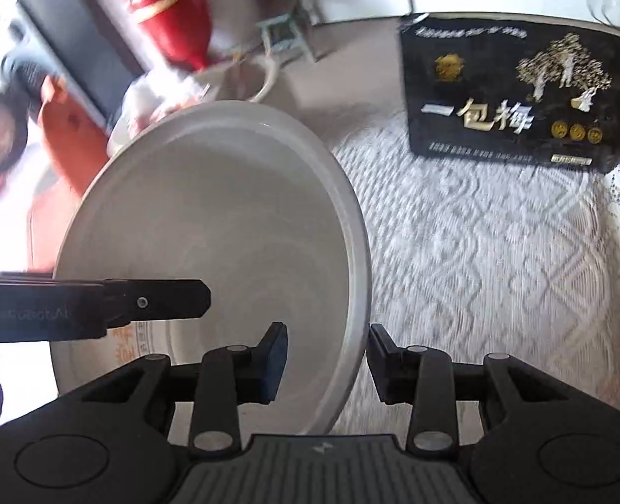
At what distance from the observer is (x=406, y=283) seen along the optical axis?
1.063 feet

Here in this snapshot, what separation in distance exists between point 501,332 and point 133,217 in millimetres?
282

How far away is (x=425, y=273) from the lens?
0.322 metres

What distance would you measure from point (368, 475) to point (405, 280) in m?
0.287

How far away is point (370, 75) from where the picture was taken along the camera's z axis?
1.456ft

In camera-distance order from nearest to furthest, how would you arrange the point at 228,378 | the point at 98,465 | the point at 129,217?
the point at 98,465 < the point at 228,378 < the point at 129,217

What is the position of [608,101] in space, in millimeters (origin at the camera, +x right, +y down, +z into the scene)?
(281, -142, 246)

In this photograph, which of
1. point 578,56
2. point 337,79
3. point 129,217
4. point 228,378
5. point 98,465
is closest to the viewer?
point 98,465

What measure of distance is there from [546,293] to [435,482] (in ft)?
0.969

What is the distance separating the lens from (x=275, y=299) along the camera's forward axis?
15.6cm

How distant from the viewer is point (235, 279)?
0.163 metres

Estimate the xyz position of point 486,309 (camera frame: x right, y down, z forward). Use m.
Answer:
(0.150, 0.050, 0.291)

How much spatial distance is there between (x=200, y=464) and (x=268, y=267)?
11.0 cm

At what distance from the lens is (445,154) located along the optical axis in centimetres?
35.8

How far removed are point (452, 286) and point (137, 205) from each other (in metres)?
0.261

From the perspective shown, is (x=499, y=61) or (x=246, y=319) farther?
(x=499, y=61)

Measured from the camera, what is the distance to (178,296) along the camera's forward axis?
0.512ft

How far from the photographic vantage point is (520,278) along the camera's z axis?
28.9cm

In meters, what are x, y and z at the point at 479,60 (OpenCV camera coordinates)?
(0.151, -0.173, 0.279)

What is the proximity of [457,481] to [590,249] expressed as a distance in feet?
1.075

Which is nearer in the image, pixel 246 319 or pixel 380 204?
pixel 246 319

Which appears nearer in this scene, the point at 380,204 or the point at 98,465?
the point at 98,465

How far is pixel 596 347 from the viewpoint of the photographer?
240 mm
